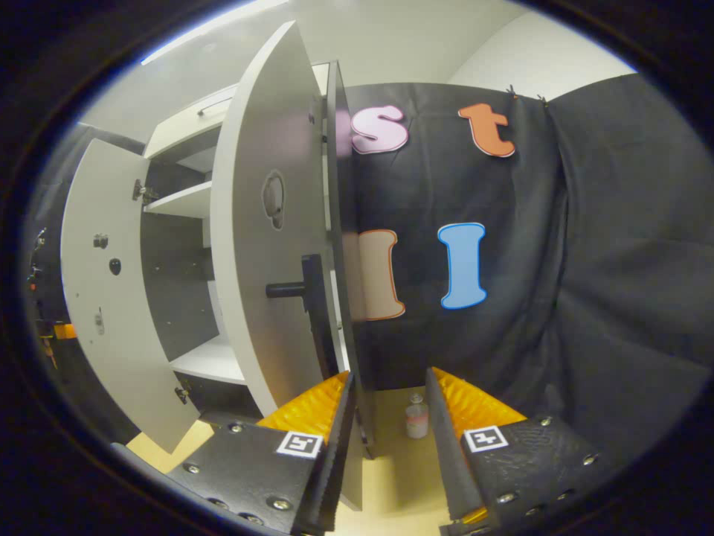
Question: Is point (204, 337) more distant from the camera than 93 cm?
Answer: Nope.

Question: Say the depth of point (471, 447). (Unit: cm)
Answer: Roughly 5.2 cm from the viewpoint.

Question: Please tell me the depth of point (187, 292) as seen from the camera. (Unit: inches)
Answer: Roughly 22.8 in.

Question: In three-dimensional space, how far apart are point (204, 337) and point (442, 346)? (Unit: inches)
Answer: Roughly 32.6 in.

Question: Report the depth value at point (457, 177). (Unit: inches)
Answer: Roughly 25.7 in from the viewpoint.

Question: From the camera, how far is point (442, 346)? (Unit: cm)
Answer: Estimated at 77.9 cm.

